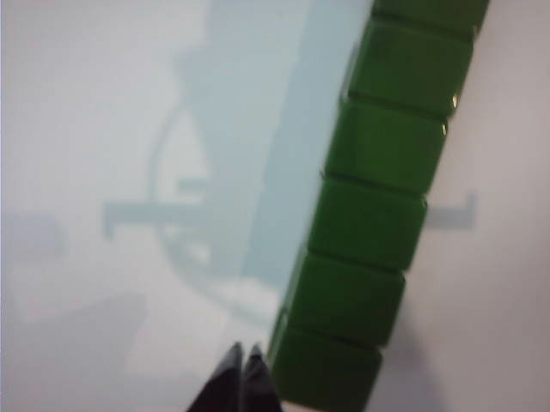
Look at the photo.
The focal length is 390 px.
Width-wise, the tile located at (384, 146) comes in at 1.2 in.
The z-distance from the camera to the tile located at (384, 146) is 6.1 in.
The span of the tile located at (384, 146) along its longest direction is 1.7 in.
